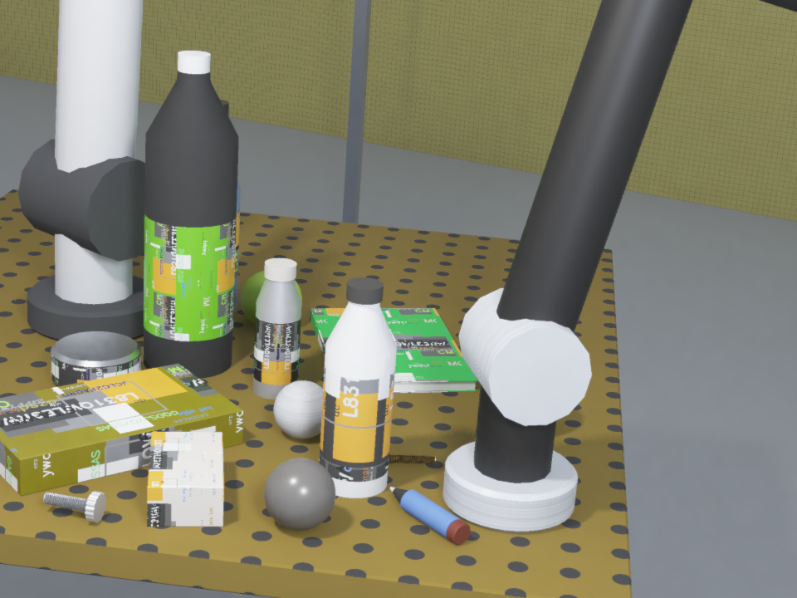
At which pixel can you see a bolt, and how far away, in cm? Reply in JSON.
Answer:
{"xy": [412, 459], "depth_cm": 128.4}

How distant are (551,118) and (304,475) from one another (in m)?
3.730

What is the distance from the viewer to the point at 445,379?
1446 millimetres

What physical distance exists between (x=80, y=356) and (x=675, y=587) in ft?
4.330

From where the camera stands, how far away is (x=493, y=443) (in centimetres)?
118.9

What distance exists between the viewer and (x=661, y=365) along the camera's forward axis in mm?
3302

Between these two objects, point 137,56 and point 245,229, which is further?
point 245,229

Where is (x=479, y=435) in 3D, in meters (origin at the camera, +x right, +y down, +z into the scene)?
(0.066, 0.112, 1.203)

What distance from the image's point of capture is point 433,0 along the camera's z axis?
482.3 centimetres

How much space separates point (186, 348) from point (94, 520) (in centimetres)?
30.4

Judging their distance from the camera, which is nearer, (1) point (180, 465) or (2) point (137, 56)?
(1) point (180, 465)

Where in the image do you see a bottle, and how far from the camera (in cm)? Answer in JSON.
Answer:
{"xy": [276, 329], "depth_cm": 137.9}

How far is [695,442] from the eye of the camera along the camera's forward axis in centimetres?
292.3

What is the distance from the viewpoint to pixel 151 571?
1130 millimetres

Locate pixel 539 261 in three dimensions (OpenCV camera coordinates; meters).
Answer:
(0.109, -0.029, 1.140)

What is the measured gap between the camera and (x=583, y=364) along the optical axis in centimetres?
115.3

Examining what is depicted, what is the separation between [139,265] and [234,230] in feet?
1.168

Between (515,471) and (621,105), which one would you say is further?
(515,471)

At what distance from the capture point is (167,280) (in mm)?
1403
